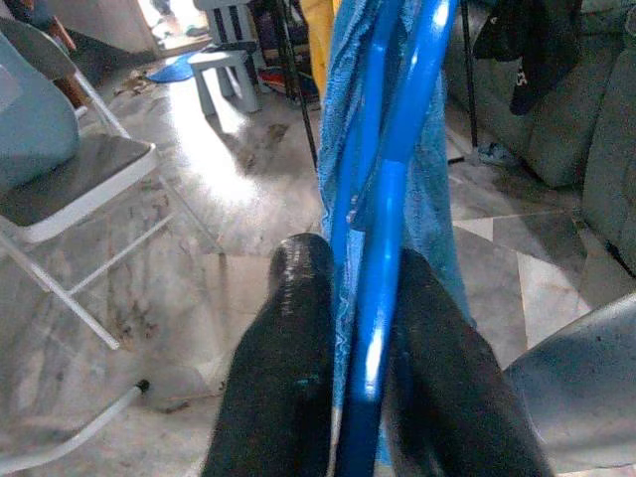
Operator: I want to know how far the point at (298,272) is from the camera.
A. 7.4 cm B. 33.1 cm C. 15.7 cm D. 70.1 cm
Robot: A. 7.4 cm
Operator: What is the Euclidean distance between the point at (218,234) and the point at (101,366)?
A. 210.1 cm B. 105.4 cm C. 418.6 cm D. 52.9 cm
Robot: D. 52.9 cm
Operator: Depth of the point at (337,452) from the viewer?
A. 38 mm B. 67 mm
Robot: B. 67 mm
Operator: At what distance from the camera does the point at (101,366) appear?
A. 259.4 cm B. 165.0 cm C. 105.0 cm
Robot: C. 105.0 cm
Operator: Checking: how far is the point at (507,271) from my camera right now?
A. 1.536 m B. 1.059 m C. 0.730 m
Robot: B. 1.059 m
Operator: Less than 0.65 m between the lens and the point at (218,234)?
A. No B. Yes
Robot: A. No
